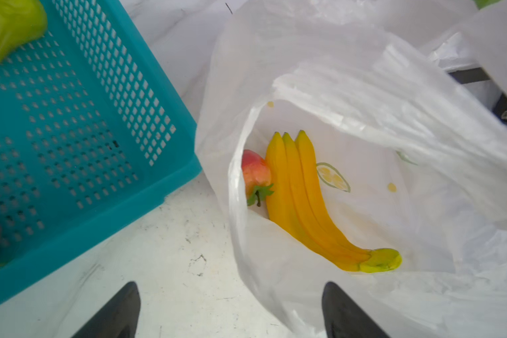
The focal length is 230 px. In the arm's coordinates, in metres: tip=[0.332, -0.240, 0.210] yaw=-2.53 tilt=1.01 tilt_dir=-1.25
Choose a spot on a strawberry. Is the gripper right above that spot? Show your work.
Strawberry: pixel (255, 173)
Spot straight below the gripper: (160, 295)
Offset right in the image ≈ 0.095 m
Offset up in the image ≈ 0.131 m
Image right, in the arm's axes = (cos(yaw), sin(yaw)) = (cos(-2.53), sin(-2.53)) = (-0.819, -0.574)
Image up, in the arm's axes = (-sin(yaw), cos(yaw)) = (0.574, -0.819)
Move = offset right · image right + offset up · image up = 0.095 · (-0.819, -0.574) + 0.131 · (0.574, -0.819) = (-0.003, -0.162) m
Target = tip + move = (0.332, -0.240) + (-0.003, -0.162) = (0.329, -0.402) m
Distance to move = √((-0.003)² + (-0.162)²) = 0.162 m
Lined up (within 0.02 m)? 0.162 ≥ 0.02, so no
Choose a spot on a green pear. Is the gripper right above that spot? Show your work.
Green pear: pixel (5, 8)
Spot straight below the gripper: (160, 295)
Offset right in the image ≈ -0.200 m
Offset up in the image ≈ 0.251 m
Image right, in the arm's axes = (cos(yaw), sin(yaw)) = (cos(-2.53), sin(-2.53)) = (-0.819, -0.574)
Image up, in the arm's axes = (-sin(yaw), cos(yaw)) = (0.574, -0.819)
Move = offset right · image right + offset up · image up = -0.200 · (-0.819, -0.574) + 0.251 · (0.574, -0.819) = (0.308, -0.091) m
Target = tip + move = (0.332, -0.240) + (0.308, -0.091) = (0.640, -0.331) m
Distance to move = √(0.308² + (-0.091)²) = 0.321 m
Lined up (within 0.02 m)? 0.321 ≥ 0.02, so no
